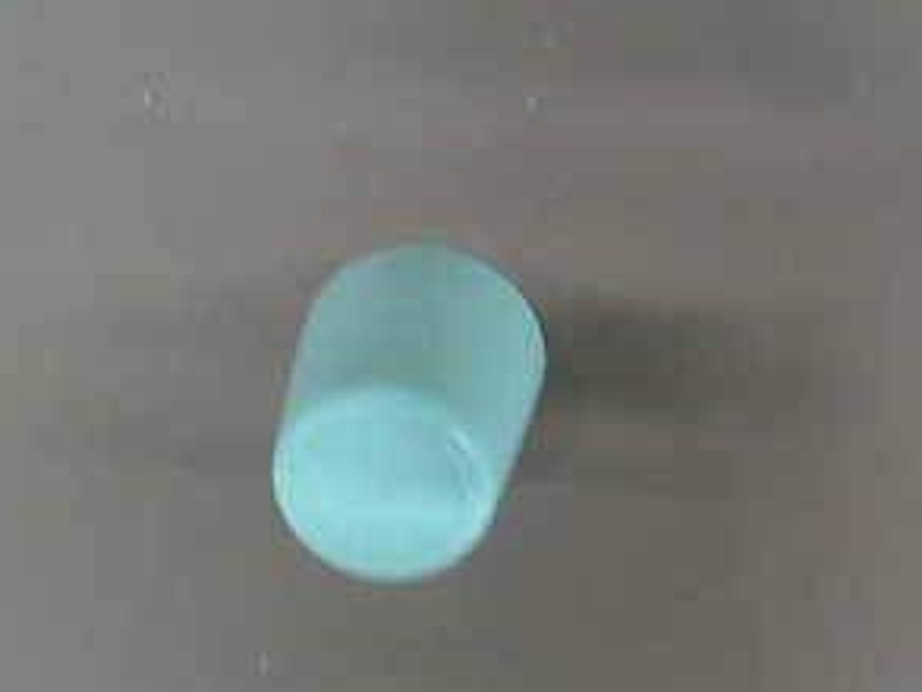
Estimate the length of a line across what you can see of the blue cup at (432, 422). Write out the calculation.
Real span ≈ 6.4 cm
Edges: (291, 375), (518, 451)
Span in the image = √((518 - 291)² + (451 - 375)²) = 239 px
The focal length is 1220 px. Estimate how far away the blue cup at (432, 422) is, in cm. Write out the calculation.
Depth = focal length · real span / span in the image = 1220 · 6.4 / 239 = 32.7 cm
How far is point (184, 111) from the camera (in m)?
0.351
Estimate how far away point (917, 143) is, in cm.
34.9
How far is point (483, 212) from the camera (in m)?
0.362
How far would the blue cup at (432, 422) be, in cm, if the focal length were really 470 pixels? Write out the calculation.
Depth = focal length · real span / span in the image = 470 · 6.4 / 239 = 12.6 cm
